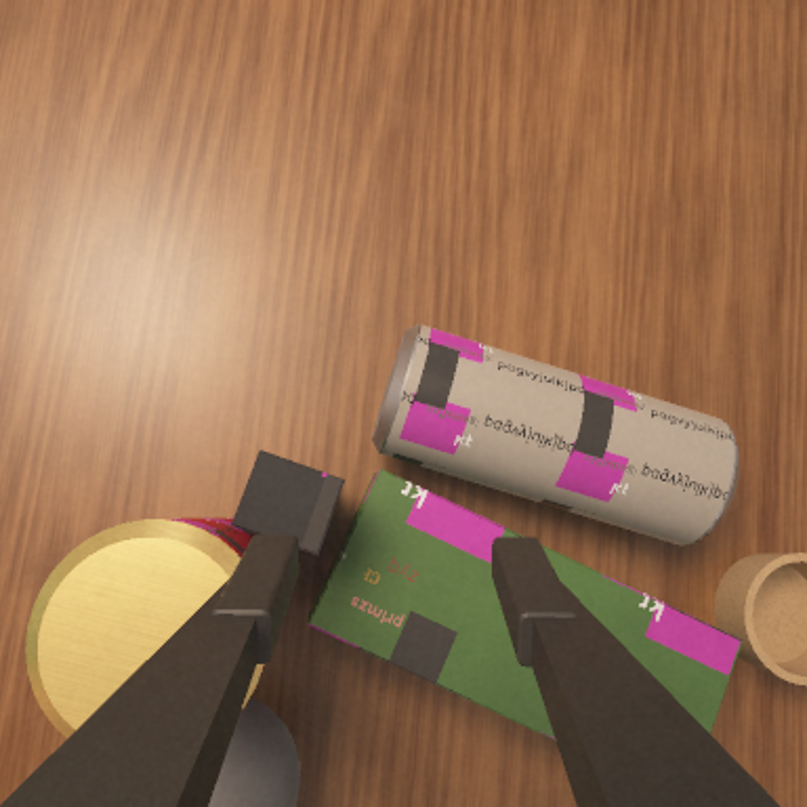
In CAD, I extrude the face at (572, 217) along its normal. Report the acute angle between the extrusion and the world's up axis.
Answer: 0 degrees.
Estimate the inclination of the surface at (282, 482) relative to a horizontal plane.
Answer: 0 degrees.
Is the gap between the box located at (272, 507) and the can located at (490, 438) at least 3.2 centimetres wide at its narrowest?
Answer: No.
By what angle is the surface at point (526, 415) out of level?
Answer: 2 degrees.
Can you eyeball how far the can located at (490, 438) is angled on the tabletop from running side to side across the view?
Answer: 16 degrees.
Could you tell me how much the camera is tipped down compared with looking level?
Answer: 79 degrees.
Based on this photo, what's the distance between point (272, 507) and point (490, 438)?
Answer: 8.6 centimetres.
